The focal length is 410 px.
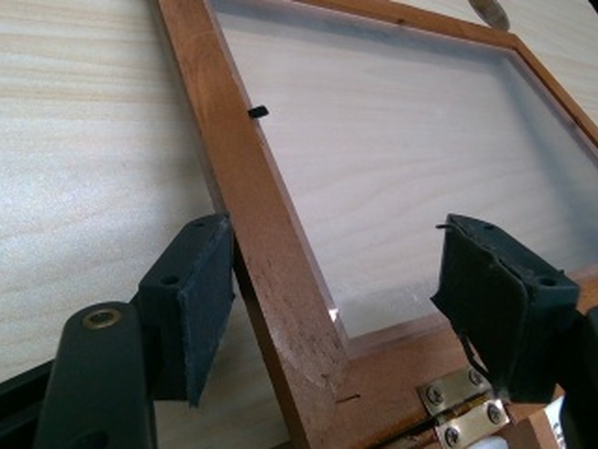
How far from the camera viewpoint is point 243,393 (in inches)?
4.89

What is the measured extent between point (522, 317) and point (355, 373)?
0.040m

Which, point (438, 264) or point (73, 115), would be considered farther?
point (438, 264)

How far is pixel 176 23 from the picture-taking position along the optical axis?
140mm

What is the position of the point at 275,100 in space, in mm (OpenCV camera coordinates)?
(-10, -55, 179)

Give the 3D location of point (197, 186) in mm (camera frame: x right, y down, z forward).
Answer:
(-36, -14, 146)

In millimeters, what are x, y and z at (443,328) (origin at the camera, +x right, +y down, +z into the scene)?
(35, 25, 97)

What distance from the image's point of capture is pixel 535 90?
285 mm

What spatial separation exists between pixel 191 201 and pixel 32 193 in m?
0.047

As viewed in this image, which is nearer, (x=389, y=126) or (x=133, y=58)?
(x=133, y=58)

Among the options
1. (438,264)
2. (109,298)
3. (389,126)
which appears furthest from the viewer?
(389,126)

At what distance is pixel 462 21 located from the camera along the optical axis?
26.2 cm

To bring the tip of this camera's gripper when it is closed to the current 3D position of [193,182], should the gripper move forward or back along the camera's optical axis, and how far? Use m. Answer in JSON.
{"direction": "forward", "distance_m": 0.032}

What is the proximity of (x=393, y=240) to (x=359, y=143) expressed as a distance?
5.0cm

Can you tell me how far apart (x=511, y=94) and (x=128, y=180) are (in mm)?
260

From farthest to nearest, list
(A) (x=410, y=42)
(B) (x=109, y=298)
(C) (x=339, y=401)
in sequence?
(A) (x=410, y=42) → (B) (x=109, y=298) → (C) (x=339, y=401)

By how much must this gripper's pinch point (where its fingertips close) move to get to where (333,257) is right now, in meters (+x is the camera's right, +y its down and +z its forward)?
(0.002, 0.005, 0.047)

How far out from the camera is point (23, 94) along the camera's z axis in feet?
0.427

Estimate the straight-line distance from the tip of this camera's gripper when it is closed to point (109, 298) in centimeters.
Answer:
6.8

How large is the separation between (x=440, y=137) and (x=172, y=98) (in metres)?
0.145

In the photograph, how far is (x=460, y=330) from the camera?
3.81 inches

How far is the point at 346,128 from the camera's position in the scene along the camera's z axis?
19.3cm

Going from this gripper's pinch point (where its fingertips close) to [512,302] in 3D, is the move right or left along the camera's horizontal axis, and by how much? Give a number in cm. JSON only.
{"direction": "right", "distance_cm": 2.6}

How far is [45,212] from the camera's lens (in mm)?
120

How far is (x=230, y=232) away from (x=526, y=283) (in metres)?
0.058

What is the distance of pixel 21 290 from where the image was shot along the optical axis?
109 mm

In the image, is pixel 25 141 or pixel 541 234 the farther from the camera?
pixel 541 234
